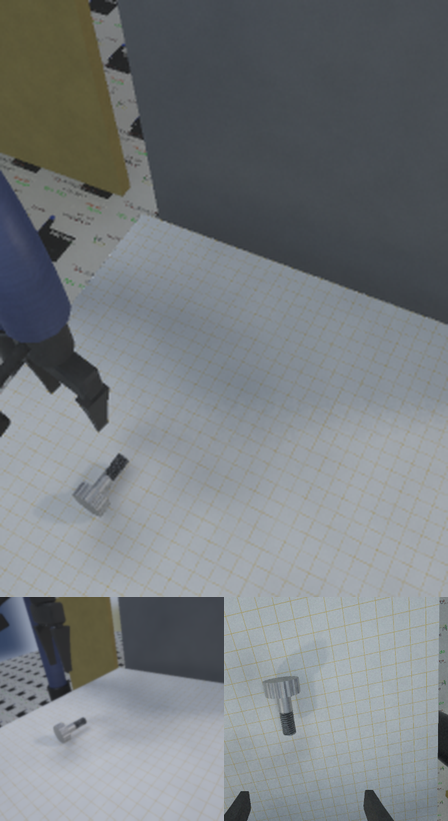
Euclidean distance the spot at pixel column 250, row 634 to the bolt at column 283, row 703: 4.1 in
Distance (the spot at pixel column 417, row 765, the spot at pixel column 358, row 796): 4.6 in
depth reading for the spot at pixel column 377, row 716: 11.8 in
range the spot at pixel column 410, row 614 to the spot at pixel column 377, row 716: 5.8 in
